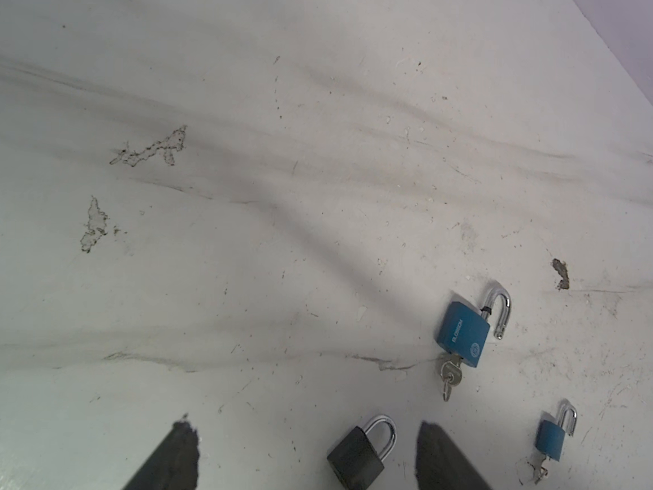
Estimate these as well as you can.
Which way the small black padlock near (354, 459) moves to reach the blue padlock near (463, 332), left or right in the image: right.
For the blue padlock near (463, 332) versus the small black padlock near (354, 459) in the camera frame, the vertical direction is up.
